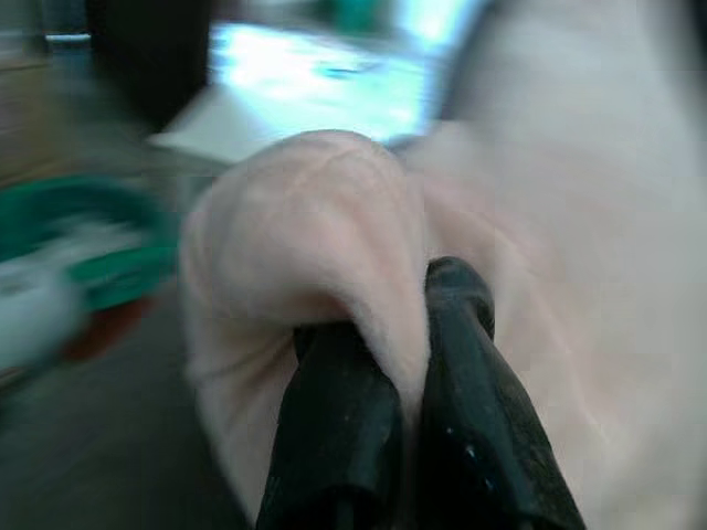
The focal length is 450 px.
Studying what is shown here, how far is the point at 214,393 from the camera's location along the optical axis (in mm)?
111

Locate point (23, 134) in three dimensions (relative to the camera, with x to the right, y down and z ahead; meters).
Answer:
(-0.614, -0.232, 0.826)

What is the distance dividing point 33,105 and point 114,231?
26.7 cm

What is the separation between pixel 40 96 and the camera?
0.827 metres

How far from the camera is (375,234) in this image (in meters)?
0.063

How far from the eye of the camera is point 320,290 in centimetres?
6.1

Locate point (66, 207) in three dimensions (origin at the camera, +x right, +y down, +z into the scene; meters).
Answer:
(-0.539, -0.098, 0.832)

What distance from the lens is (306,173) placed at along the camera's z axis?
6.6 centimetres

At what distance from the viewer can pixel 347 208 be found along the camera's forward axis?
2.47 inches

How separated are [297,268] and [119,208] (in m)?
0.907

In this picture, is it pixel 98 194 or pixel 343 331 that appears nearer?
pixel 343 331

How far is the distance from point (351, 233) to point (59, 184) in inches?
36.87

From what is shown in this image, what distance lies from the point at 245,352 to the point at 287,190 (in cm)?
5.2

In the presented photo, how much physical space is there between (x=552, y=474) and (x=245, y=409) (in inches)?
2.84

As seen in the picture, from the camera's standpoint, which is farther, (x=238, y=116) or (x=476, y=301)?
(x=238, y=116)

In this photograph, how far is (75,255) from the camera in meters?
0.795

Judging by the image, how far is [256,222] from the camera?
0.204 ft

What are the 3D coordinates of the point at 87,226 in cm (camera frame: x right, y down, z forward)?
(-50.3, -6.2, 83.6)

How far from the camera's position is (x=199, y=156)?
2.738ft

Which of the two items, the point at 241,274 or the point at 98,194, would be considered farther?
the point at 98,194
